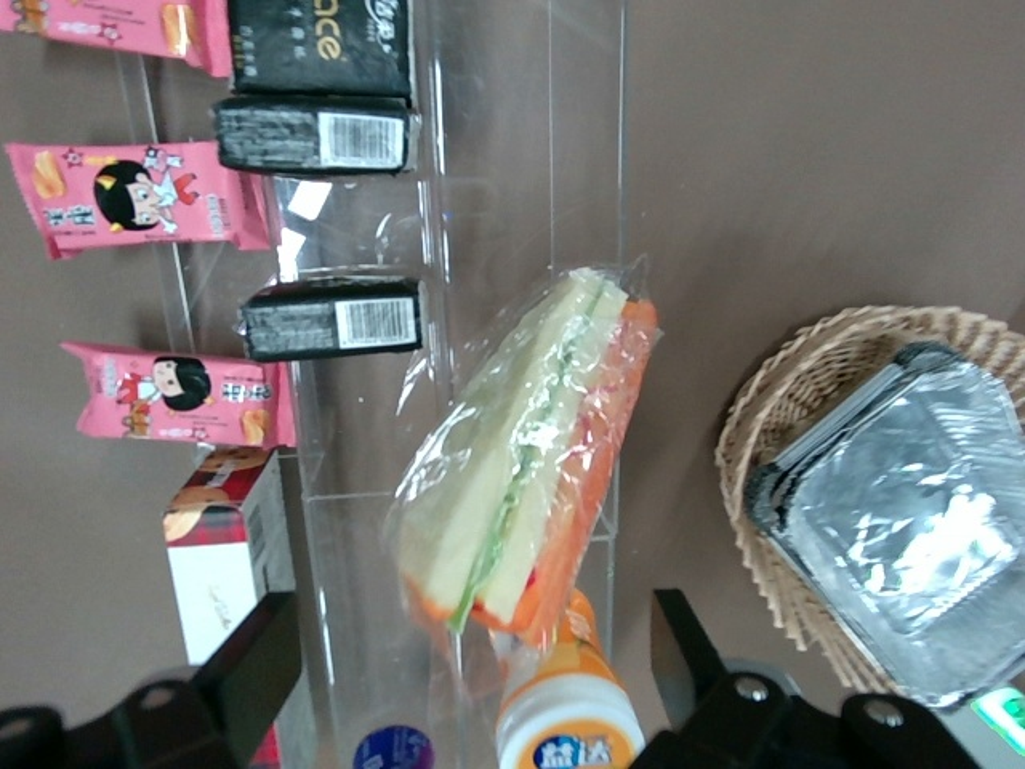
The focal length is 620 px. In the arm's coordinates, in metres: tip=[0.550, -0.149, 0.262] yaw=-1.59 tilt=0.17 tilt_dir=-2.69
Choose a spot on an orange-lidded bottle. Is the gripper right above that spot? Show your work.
Orange-lidded bottle: at (562, 729)
Spot straight below the gripper: (479, 553)
Gap right in the picture ≈ 0.027 m
Gap up in the picture ≈ -0.085 m
Picture right, in the arm's axes = (cos(yaw), sin(yaw)) = (cos(-1.59), sin(-1.59)) = (-0.019, -1.000)
Picture up, in the arm's axes = (-sin(yaw), cos(yaw)) = (1.000, -0.019)
Move = gap right × picture right + gap up × picture up = 0.027 × (-0.019, -1.000) + (-0.085) × (1.000, -0.019) = (-0.086, -0.025) m
Target = tip + move = (0.550, -0.149) + (-0.086, -0.025) = (0.464, -0.174) m
Distance to move = √((-0.086)² + (-0.025)²) = 0.090 m
Lined up (within 0.02 m)? 0.090 ≥ 0.02, so no
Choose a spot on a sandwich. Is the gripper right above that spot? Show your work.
Sandwich: at (521, 471)
Spot straight below the gripper: (479, 553)
Gap right in the picture ≈ 0.014 m
Gap up in the picture ≈ 0.013 m
Picture right, in the arm's axes = (cos(yaw), sin(yaw)) = (cos(-1.59), sin(-1.59)) = (-0.019, -1.000)
Picture up, in the arm's axes = (-sin(yaw), cos(yaw)) = (1.000, -0.019)
Move = gap right × picture right + gap up × picture up = 0.014 × (-0.019, -1.000) + 0.013 × (1.000, -0.019) = (0.013, -0.014) m
Target = tip + move = (0.550, -0.149) + (0.013, -0.014) = (0.563, -0.163) m
Distance to move = √(0.013² + (-0.014)²) = 0.019 m
Lined up (within 0.02 m)? 0.019 < 0.02, so yes
